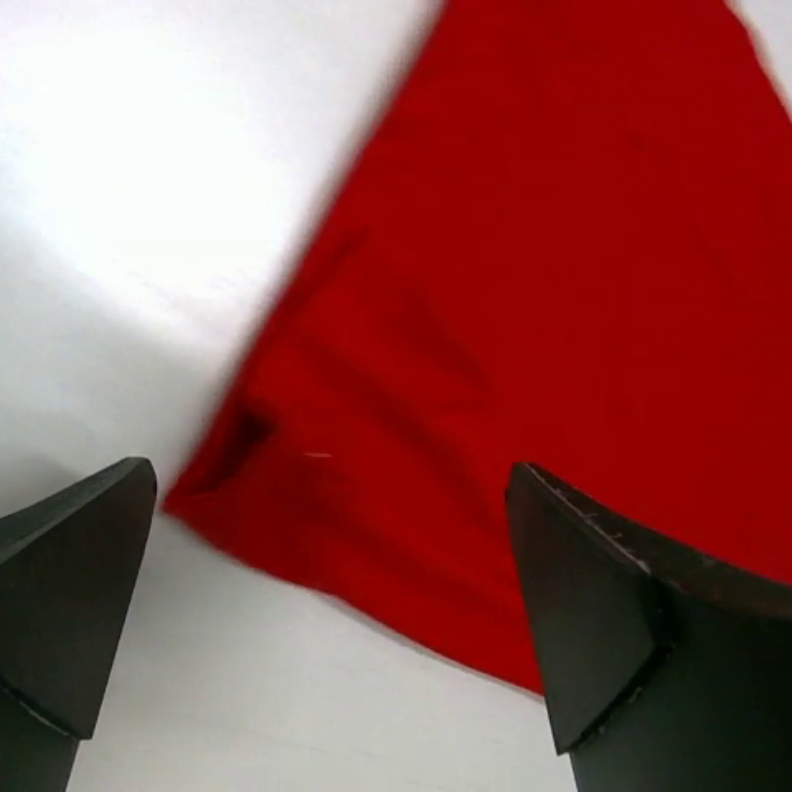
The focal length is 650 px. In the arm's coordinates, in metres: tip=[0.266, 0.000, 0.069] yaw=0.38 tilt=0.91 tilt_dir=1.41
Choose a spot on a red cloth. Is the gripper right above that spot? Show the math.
Red cloth: at (584, 268)
Going straight down, the gripper lands at: (231, 436)
Error right in the image ≈ 0.152 m
Error up in the image ≈ 0.054 m
Image right, in the arm's axes = (cos(yaw), sin(yaw)) = (cos(0.38), sin(0.38)) = (0.929, 0.371)
Image up, in the arm's axes = (-sin(yaw), cos(yaw)) = (-0.371, 0.929)
Move = error right * image right + error up * image up = 0.152 * (0.929, 0.371) + 0.054 * (-0.371, 0.929) = (0.121, 0.107) m
Target = tip + move = (0.266, 0.000) + (0.121, 0.107) = (0.387, 0.107) m
Distance to move = sqrt(0.121^2 + 0.107^2) = 0.162 m
Lined up (within 0.02 m)? 0.162 >= 0.02, so no
